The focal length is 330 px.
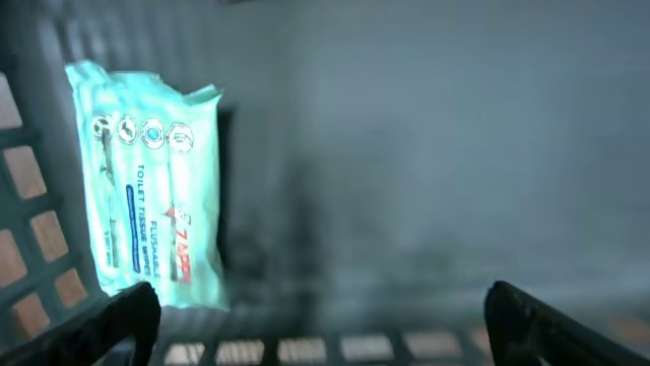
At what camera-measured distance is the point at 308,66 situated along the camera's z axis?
0.536ft

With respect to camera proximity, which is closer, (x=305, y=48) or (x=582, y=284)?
(x=305, y=48)

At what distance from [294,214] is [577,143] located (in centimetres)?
15.3

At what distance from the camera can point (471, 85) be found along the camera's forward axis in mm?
163

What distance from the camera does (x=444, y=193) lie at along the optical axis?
17.8cm

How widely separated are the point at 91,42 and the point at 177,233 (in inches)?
4.19

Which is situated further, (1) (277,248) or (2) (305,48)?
(1) (277,248)

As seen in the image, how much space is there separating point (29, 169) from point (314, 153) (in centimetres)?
14.4

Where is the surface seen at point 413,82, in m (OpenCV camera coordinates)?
(0.044, -0.050, 0.164)

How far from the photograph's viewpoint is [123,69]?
0.168 meters

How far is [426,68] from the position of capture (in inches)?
6.36

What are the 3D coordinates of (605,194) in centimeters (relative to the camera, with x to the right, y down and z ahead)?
(15.0, 0.6, 17.4)

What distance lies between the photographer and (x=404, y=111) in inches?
6.60

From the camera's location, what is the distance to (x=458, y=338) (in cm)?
17.9

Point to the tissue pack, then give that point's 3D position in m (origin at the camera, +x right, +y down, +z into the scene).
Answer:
(151,183), at (-0.084, 0.000, 0.159)

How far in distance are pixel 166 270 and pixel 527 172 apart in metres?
0.197

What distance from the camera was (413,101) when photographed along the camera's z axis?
166 millimetres
